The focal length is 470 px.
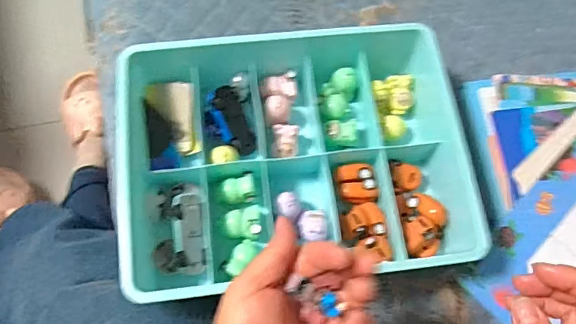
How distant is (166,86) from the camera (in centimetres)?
48.6

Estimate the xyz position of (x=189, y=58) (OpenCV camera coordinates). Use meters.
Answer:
(-0.099, -0.104, 0.474)

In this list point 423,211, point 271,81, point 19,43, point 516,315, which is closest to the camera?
point 516,315

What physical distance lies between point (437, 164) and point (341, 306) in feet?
0.762

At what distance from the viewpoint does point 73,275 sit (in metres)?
0.422

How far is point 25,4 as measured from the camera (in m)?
1.278

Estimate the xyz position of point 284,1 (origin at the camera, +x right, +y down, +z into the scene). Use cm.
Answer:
(-0.4, -19.3, 57.1)

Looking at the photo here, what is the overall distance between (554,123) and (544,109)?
0.019 metres

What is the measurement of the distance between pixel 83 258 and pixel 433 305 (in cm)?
33.1

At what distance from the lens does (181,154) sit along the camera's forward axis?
48.2cm

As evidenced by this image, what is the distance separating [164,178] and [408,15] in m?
0.344

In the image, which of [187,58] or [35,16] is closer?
[187,58]

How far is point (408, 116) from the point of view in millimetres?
522

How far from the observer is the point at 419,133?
0.513m

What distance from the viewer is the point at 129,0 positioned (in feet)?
1.847

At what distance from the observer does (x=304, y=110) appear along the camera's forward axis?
0.516 metres

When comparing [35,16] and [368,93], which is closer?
[368,93]

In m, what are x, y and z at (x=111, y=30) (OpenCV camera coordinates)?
(-0.206, -0.153, 0.553)

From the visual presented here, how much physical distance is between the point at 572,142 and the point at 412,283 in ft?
0.746

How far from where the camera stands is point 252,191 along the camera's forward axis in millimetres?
458

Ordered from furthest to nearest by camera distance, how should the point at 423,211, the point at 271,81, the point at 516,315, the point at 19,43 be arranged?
the point at 19,43 → the point at 271,81 → the point at 423,211 → the point at 516,315

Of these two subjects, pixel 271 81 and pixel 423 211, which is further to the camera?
pixel 271 81

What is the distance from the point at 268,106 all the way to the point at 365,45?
0.122 meters
